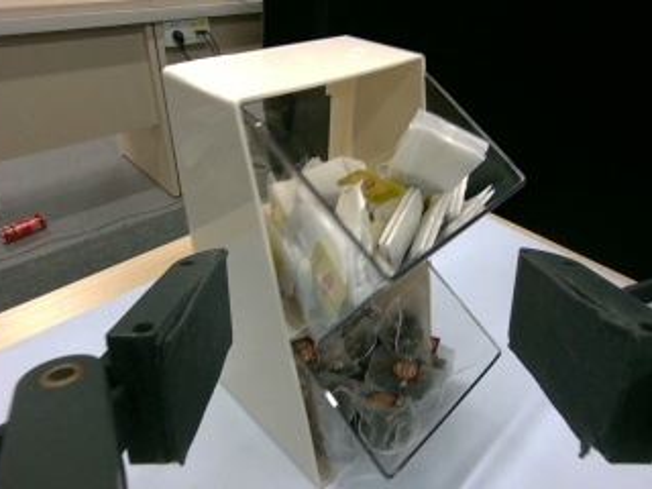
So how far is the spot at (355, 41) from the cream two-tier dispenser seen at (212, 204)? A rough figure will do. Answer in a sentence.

The straight-line distance between the spot at (355, 41) and the cream two-tier dispenser seen at (212, 204) is 6 inches.

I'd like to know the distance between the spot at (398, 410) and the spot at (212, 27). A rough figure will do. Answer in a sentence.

Between the spot at (398, 410) and the spot at (212, 27), the distance is 65 inches.

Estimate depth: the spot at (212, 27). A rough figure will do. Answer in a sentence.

The depth of the spot at (212, 27) is 63 inches.

